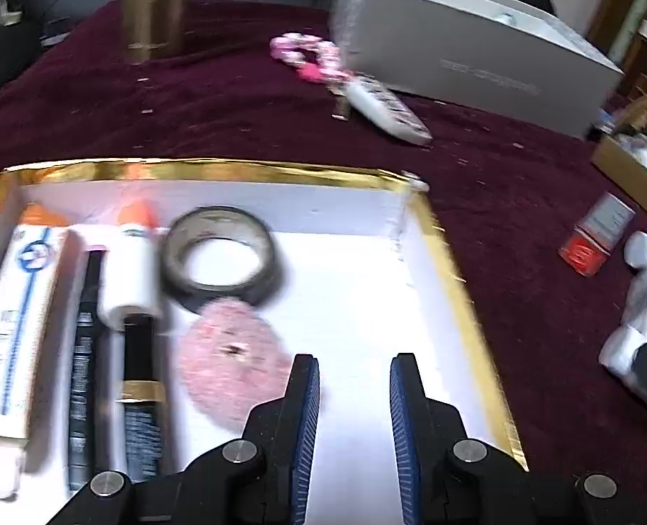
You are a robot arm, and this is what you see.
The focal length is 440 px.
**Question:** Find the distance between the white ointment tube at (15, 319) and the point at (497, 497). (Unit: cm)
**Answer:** about 18.9 centimeters

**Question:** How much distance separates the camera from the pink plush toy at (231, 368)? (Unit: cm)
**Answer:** about 15.4 centimeters

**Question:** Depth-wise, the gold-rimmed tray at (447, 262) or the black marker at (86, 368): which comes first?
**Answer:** the black marker

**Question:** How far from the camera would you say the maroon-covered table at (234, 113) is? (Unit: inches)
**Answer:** about 12.3 inches

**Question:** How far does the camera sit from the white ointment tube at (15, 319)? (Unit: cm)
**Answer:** about 15.4 centimeters

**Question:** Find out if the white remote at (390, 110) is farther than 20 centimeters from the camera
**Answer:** yes

